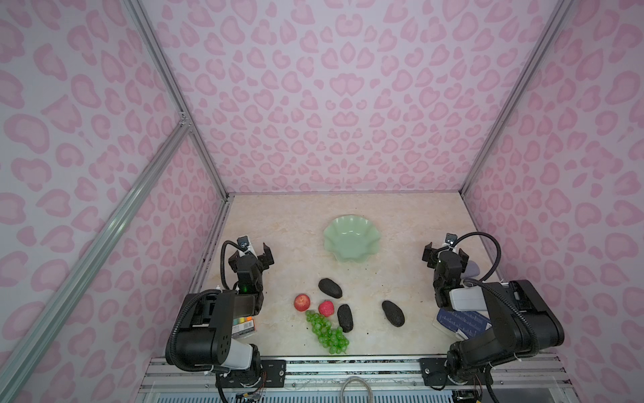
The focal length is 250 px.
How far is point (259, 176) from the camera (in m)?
1.194
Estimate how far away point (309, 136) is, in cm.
103.9
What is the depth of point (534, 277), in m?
0.863
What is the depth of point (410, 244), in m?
1.047
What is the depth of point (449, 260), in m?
0.724
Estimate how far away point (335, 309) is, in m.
0.861
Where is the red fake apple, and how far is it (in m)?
(302, 302), 0.846 m
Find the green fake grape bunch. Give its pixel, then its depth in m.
(334, 340), 0.760 m
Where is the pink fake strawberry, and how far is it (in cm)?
(326, 308), 83.0 cm
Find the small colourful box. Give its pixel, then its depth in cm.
(244, 325), 82.9 cm
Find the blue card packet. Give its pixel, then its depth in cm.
(465, 324), 82.1 cm
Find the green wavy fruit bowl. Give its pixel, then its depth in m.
(350, 237), 1.055 m
